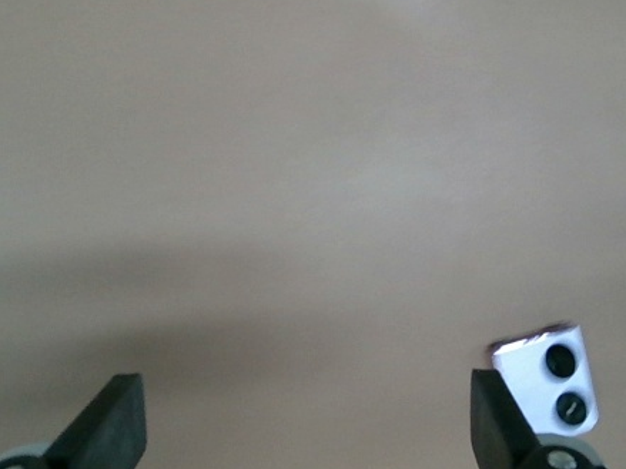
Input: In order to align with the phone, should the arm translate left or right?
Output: Right
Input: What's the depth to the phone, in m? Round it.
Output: 0.45 m
